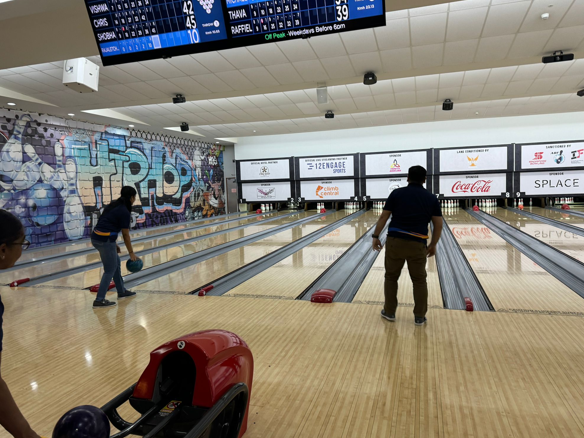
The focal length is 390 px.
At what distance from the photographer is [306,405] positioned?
2025mm

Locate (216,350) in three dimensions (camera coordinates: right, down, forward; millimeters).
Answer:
(-293, 511, 1529)

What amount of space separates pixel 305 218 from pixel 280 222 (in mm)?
1145

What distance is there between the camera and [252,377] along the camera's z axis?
2053 millimetres

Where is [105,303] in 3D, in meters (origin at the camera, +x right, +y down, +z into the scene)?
(-1.80, 0.82, 3.79)

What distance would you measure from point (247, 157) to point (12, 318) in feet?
39.3

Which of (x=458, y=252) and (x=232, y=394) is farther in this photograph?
(x=458, y=252)

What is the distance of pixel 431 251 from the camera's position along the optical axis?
3.05 metres

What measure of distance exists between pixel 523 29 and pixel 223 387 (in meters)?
5.09

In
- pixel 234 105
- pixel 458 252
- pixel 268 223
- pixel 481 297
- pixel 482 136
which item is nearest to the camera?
pixel 481 297

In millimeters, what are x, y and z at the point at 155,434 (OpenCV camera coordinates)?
(-471, 747, 1366)

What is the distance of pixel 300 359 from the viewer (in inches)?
100.0

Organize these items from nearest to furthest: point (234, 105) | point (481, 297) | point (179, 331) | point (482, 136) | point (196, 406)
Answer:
1. point (196, 406)
2. point (179, 331)
3. point (481, 297)
4. point (234, 105)
5. point (482, 136)

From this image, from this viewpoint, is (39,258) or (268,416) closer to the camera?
(268,416)

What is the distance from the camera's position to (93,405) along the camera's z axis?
6.90 feet

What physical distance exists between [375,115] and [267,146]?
5233 mm

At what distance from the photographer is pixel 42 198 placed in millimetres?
8044

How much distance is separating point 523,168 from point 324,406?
1219 centimetres

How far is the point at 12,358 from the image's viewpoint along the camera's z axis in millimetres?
2676

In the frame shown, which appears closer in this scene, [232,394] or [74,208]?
[232,394]

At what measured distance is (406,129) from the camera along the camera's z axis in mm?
13125

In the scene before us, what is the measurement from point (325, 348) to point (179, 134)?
1025 centimetres

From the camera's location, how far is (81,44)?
433 centimetres
